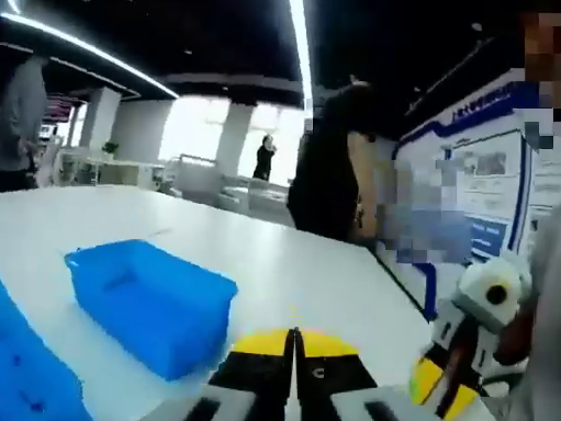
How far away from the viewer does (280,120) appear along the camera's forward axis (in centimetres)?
456.4

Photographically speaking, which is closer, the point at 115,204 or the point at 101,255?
the point at 101,255

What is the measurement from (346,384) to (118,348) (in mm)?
197

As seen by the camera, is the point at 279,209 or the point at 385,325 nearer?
the point at 385,325

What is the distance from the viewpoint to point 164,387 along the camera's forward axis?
122mm

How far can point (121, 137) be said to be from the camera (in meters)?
4.30

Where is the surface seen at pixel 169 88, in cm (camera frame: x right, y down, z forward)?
(-234.1, -262.0, 399.7)

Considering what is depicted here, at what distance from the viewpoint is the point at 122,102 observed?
13.854ft

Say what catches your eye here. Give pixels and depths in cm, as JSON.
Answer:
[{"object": "white worktop", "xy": [282, 270], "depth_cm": 44.9}]

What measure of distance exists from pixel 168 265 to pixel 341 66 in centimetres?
343.8

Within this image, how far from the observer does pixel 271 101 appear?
14.565 feet

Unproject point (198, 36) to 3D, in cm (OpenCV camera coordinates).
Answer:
(-112.7, -238.8, 234.3)

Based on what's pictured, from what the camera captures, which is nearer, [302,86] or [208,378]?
[208,378]

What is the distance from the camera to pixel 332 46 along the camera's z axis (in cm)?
233.1

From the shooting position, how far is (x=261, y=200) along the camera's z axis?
2.13 meters

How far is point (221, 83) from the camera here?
12.464 ft

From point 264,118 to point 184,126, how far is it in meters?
1.69

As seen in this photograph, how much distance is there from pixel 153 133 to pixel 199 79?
5.327 feet
